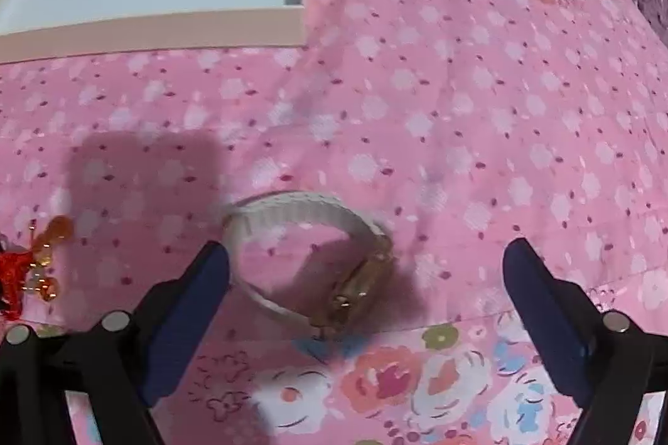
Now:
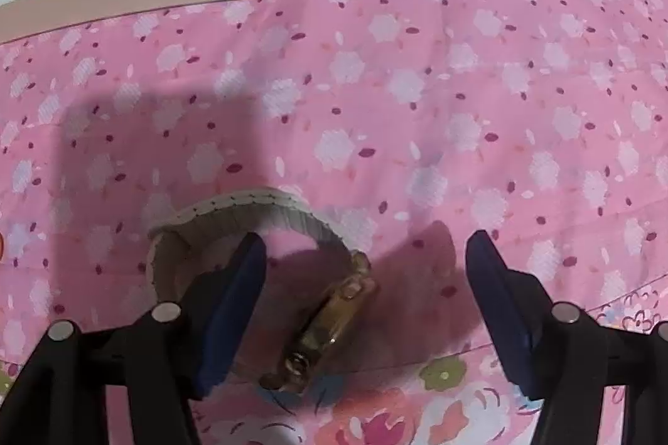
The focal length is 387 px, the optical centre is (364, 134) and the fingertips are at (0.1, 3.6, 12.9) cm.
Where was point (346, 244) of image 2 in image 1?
[374, 230]
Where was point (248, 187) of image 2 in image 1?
[299, 191]
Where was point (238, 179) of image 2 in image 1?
[289, 185]
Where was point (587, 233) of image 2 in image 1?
[554, 240]
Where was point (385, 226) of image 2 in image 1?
[400, 225]
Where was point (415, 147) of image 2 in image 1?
[423, 169]
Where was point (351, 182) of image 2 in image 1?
[375, 192]
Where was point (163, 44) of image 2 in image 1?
[225, 77]
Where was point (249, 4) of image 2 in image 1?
[296, 52]
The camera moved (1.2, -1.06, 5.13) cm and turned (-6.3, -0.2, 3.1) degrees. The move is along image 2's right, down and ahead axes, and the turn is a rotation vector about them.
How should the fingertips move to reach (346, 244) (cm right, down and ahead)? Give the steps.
Same point in image 1: (374, 230)
Lens distortion: small
Corrected for the turn = (374, 230) rotated by (6.3, 0.2, -3.1) degrees = (379, 185)
Parallax in y = 185 - 244 = -59 px
Pixels from centre = 185 - 134 = 51 px
Depth = (focal length * move down - pixels from centre * move ahead) / parallax = (387 * (-1.06) - 51 * 5.13) / (-59) = (-410.22 - 261.63) / (-59) = -671.85 / (-59) = 11.4 cm
Right of the camera = (x - centre x) * depth / focal length = (346 - 364) * 11.4 / 387 = -0.5 cm
Down from the camera = (y - centre y) * depth / focal length = (244 - 134) * 11.4 / 387 = 3.2 cm
From the fingertips = (right, down, depth) - fingertips = (-0.5, 3.2, 11.4) - (0.1, 3.6, 12.9) = (-0.6, -0.4, -1.5) cm
Between the fingers? yes
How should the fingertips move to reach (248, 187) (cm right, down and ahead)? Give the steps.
Same point in image 1: (299, 191)
Lens distortion: small
Corrected for the turn = (299, 191) rotated by (6.3, 0.2, -3.1) degrees = (303, 151)
Parallax in x = 303 - 248 = 55 px
Pixels from centre = 303 - 364 = -61 px
Depth = (focal length * move right - pixels from centre * move ahead) / parallax = (387 * 1.2 - (-61) * 5.13) / 55 = (464.4 - (-312.93)) / 55 = 777.33 / 55 = 14.1 cm
Right of the camera ~ -4.4 cm
Down from the camera ~ 2.0 cm
From the fingertips = (right, down, depth) - fingertips = (-4.4, 2.0, 14.1) - (0.1, 3.6, 12.9) = (-4.5, -1.6, 1.2) cm
Between the fingers? no
